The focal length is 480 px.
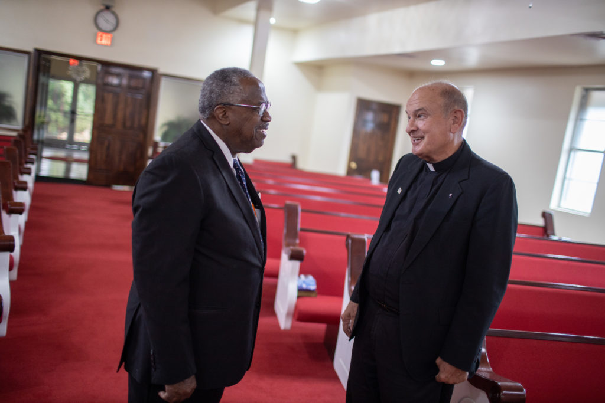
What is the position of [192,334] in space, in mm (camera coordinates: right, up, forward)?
(-272, -329, 1178)

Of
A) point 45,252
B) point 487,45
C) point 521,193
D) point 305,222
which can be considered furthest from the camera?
point 521,193

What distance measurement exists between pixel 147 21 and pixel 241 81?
25.9 feet

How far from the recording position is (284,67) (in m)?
9.31

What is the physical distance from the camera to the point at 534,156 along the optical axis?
685cm

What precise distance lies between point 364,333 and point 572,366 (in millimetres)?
825

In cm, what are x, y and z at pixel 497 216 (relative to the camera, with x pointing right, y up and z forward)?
(51, -4, 125)

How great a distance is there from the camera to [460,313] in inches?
50.8

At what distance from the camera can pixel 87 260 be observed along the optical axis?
4.11 meters

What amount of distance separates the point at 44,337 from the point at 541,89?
6761 mm

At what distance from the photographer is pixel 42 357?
2.39 m

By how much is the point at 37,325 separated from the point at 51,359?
1.46ft

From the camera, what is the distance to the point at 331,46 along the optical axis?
816 cm

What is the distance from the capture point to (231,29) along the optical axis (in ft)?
28.6

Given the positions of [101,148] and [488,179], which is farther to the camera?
[101,148]

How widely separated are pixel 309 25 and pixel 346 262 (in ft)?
22.4

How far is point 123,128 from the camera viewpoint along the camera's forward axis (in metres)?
8.35

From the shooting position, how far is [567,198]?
21.6ft

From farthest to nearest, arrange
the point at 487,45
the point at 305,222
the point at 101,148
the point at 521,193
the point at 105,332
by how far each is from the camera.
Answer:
the point at 101,148, the point at 521,193, the point at 487,45, the point at 305,222, the point at 105,332

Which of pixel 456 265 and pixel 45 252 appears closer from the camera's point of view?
pixel 456 265

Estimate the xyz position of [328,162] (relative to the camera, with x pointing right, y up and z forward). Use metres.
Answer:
(0.51, 0.77, 9.37)

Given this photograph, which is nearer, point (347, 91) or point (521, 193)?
point (521, 193)

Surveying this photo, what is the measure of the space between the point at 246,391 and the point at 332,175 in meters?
4.99
